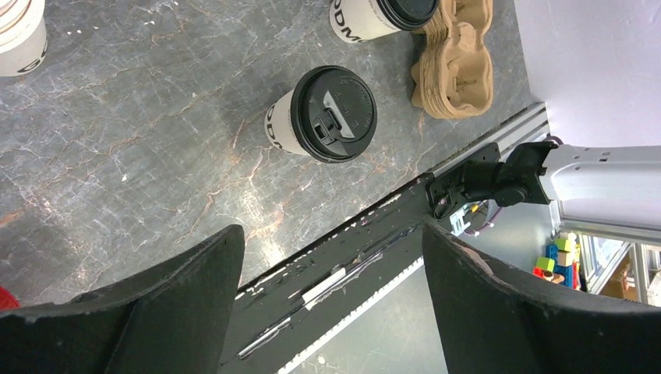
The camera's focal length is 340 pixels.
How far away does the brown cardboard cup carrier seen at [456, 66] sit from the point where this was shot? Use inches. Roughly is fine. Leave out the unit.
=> 20
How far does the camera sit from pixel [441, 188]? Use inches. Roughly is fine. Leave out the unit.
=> 22
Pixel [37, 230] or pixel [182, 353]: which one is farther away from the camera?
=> pixel [37, 230]
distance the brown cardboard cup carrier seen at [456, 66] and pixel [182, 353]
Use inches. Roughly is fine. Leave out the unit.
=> 20
